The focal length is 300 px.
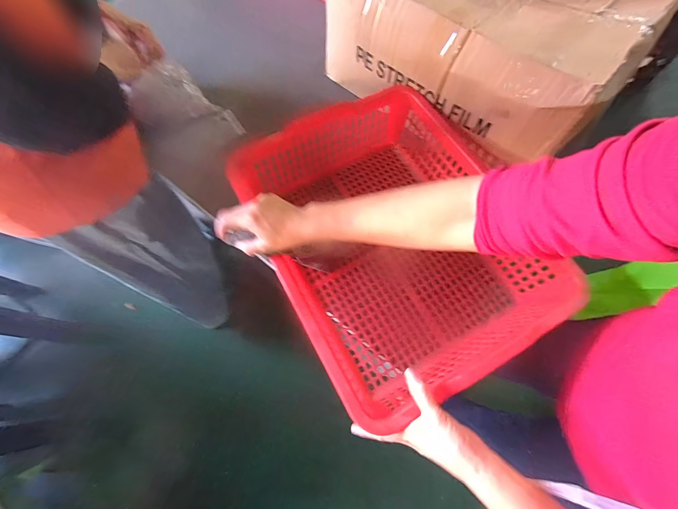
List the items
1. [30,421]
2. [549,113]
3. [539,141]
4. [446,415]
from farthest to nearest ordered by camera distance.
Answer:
[30,421] > [539,141] > [549,113] > [446,415]

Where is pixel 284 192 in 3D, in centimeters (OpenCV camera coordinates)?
(-10.5, -11.9, 58.1)

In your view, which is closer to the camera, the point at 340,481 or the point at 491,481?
the point at 491,481

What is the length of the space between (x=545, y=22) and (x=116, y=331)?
1.655 meters

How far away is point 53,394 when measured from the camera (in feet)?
3.792

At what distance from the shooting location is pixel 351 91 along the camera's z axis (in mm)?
709

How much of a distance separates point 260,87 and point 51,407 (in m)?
1.384

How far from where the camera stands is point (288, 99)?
27.81 inches

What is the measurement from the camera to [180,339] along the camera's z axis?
5.008 ft

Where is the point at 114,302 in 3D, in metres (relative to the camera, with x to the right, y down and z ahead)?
(-0.945, 0.201, 1.268)

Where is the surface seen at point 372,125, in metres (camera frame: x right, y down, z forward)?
(0.067, -0.259, 0.602)

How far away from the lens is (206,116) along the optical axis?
2.194 feet

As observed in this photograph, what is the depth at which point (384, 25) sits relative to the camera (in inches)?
20.23

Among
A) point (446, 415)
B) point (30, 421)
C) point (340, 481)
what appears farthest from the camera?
point (340, 481)

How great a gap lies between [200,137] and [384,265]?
49.9 centimetres

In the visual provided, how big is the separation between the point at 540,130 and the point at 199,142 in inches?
26.19

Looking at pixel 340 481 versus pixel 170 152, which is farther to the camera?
pixel 340 481

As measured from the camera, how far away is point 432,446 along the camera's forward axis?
1.078 ft

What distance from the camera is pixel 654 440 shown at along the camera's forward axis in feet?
1.018

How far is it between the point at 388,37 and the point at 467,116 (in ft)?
0.639

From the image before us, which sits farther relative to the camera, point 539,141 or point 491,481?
point 539,141

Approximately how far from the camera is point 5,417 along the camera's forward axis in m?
1.033

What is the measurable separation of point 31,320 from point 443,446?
139.3cm
